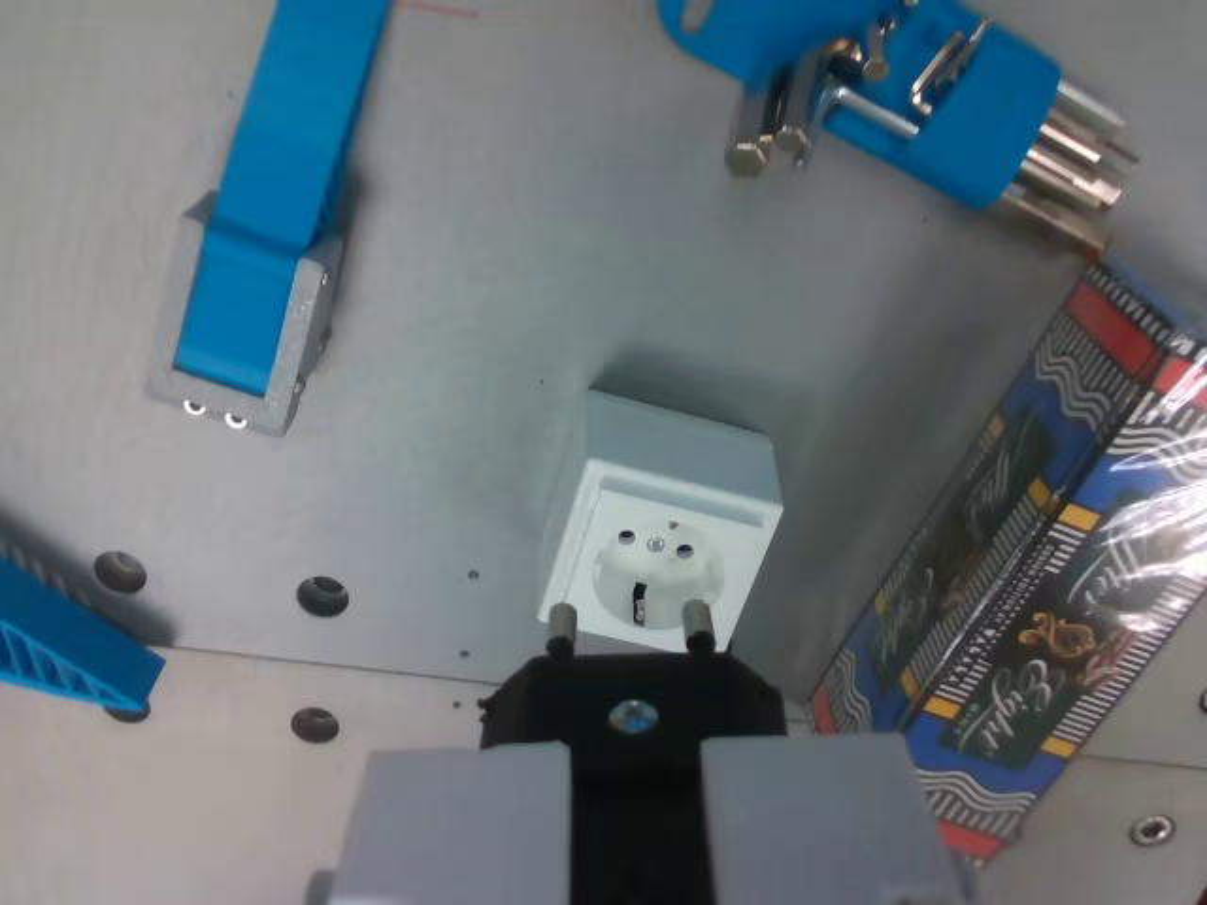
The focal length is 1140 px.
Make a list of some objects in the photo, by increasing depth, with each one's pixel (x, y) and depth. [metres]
1. blue and gray clamp: [938, 91]; 0.308 m
2. blue tool holder: [981, 132]; 0.312 m
3. blue plastic part: [975, 140]; 0.312 m
4. blue and gray clamp: [244, 325]; 0.313 m
5. white power socket: [655, 511]; 0.332 m
6. blue plastic part: [49, 641]; 0.377 m

